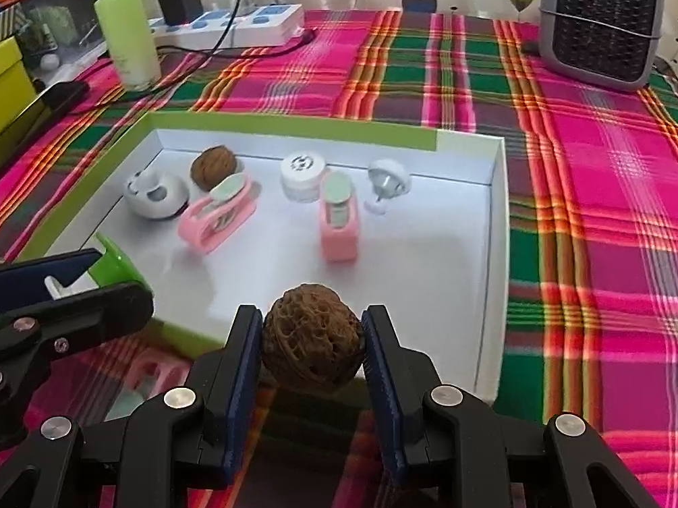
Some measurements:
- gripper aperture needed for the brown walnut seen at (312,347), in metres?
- That'd be about 0.028 metres.
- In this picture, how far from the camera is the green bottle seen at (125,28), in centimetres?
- The depth is 35.3 centimetres.
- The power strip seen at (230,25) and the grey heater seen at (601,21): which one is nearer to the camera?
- It's the grey heater.
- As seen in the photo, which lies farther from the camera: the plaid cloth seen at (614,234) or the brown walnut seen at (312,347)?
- The plaid cloth is further away.
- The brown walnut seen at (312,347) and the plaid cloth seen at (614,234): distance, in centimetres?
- That's roughly 19.7 centimetres.
